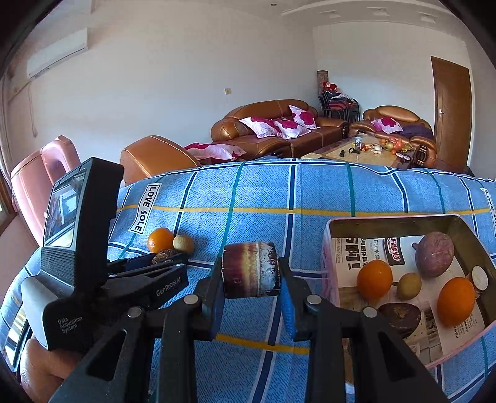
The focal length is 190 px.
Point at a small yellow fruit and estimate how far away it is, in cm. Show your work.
Location: (183, 242)
Edge pixels: (173, 240), (194, 247)
Apparent size = √((194 − 173)² + (247 − 240)²) = 22 px
Actual size ≈ 2.8 cm
Depth = focal length × actual size / apparent size = 190 × 2.8 / 22 = 24.2 cm
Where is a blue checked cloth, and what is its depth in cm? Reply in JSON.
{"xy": [283, 202], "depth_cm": 24.3}
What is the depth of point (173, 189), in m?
0.29
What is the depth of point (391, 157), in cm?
123.0
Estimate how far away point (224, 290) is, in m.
0.10
